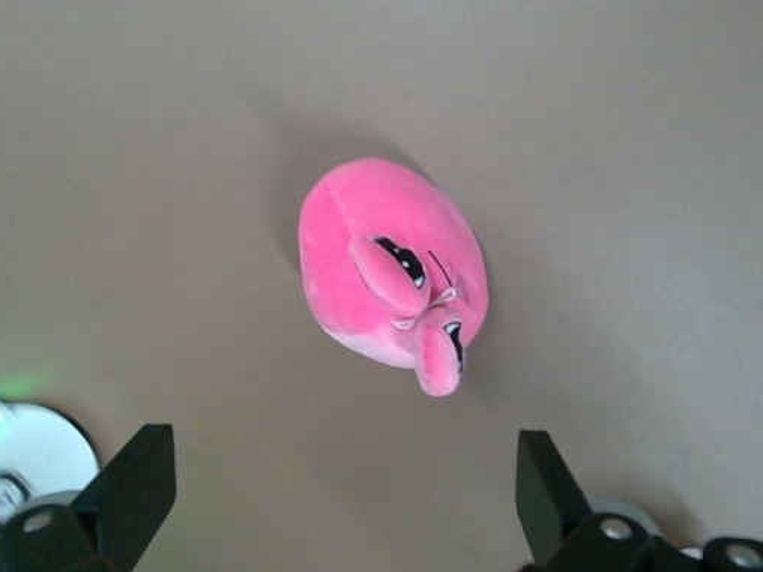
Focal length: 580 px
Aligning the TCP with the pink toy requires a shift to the right.
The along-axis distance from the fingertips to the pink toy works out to 213 millimeters.
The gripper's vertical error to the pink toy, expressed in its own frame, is 28 millimeters up.
